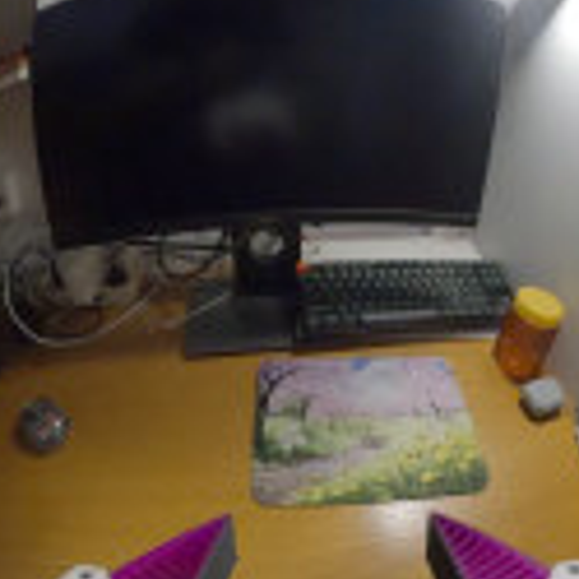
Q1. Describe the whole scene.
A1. A large dark monitor stands at the back of a wooden desk, with tangled cables to its left and a black keyboard to the right of its stand. A mat printed with blossoming trees and yellow flowers lies in front, with a small dark rounded object to its left and an orange jar with a yellow lid and a small pale rounded object to its right. Two magenta jaws of a gripper reach in from the bottom edge.

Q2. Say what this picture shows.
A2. A gripper with magenta ridged jaws is held over a wooden desk with a monitor, a keyboard, a patterned mat and a few small objects.

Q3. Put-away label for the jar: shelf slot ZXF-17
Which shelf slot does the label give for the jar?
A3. ZXF-17

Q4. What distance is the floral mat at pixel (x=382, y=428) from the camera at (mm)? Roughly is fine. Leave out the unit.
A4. 447

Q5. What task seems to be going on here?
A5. Possibly tidying a desk

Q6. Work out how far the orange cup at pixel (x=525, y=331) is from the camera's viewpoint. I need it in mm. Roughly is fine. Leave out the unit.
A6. 480

